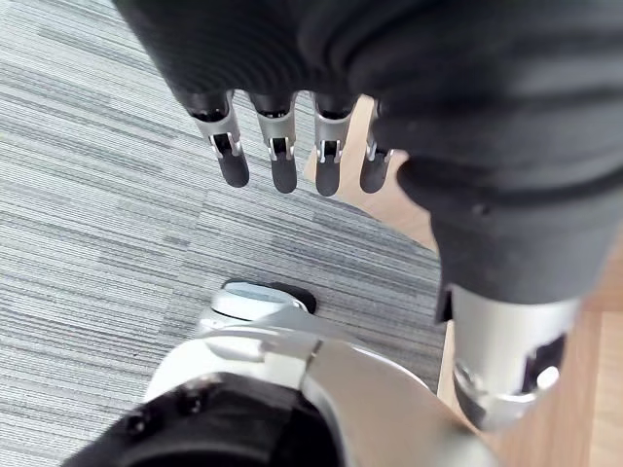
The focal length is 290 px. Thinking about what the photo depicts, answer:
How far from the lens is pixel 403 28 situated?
0.04 m

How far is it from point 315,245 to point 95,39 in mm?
615

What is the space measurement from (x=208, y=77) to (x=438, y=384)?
29.32 inches

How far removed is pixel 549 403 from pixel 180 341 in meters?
0.78

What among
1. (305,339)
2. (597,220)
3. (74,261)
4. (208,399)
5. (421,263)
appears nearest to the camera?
(597,220)

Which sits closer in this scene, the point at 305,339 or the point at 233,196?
the point at 305,339

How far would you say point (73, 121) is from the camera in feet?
1.85

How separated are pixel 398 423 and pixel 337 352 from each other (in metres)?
0.03

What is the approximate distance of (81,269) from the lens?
0.53 metres

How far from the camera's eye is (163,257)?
22.33 inches

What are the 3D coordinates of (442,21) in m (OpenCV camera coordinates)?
(0.015, -0.028, 0.037)

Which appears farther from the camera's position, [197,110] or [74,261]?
[74,261]

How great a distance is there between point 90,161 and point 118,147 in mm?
56

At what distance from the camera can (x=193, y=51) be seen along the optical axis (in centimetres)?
6.3

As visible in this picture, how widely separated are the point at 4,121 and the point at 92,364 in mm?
474

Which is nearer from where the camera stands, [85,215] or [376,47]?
[376,47]

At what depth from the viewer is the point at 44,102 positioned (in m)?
0.56

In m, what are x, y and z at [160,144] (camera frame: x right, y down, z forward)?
(-0.321, -0.199, 0.598)

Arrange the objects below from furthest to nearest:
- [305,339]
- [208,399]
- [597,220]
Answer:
1. [305,339]
2. [208,399]
3. [597,220]

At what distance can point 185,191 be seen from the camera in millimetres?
596

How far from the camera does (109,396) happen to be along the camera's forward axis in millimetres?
513

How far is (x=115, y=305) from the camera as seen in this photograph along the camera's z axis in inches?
21.12

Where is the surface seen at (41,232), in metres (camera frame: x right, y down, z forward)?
(-0.494, -0.020, 0.524)
